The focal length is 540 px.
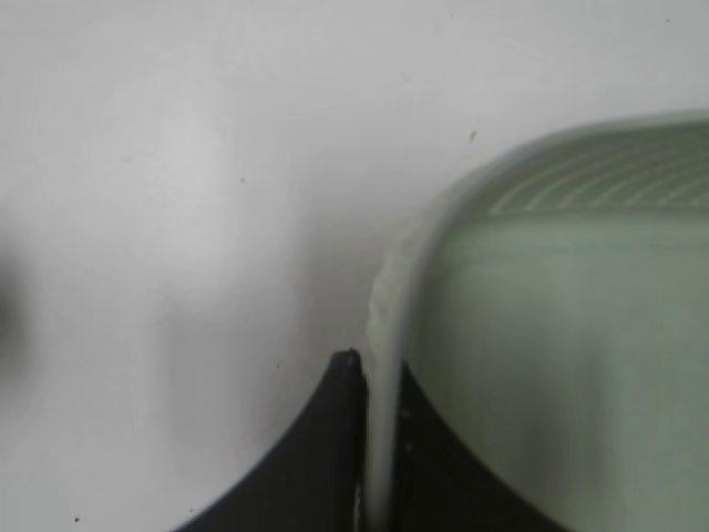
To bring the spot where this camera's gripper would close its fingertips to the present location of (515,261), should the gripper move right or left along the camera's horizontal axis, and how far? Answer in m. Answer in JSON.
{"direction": "right", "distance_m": 0.052}

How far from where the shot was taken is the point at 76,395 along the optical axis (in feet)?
0.69

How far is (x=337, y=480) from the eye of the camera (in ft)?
0.24

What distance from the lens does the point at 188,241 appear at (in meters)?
0.21

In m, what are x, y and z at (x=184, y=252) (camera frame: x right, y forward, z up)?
(-0.065, 0.209, -0.002)

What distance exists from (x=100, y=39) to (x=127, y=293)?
93mm

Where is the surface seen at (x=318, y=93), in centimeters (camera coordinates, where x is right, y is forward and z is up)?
(-1.4, 20.9, 5.9)

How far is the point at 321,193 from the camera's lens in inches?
8.47

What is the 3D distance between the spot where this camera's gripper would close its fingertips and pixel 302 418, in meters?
0.03

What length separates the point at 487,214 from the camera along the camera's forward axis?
18.8cm

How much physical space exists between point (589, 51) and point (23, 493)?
0.910ft

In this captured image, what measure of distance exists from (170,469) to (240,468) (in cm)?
2.8

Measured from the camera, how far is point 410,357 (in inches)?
7.15

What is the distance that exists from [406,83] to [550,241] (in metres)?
0.08

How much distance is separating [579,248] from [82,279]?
0.18m

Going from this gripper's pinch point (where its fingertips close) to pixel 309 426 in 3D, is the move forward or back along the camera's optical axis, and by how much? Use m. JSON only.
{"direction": "back", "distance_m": 0.033}

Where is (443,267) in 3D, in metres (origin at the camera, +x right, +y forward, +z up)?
(0.030, 0.184, -0.007)

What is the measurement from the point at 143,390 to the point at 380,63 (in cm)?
15.6

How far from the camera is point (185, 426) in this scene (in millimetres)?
218

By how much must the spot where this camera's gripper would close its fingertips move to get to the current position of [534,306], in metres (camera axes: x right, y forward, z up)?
(0.059, 0.068, 0.015)

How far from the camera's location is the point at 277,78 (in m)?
0.21

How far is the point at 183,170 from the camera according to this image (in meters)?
0.21
